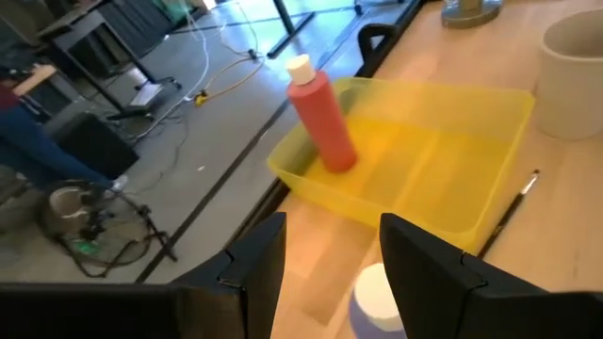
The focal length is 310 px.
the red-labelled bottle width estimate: 4.8cm
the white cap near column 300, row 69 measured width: 2.4cm
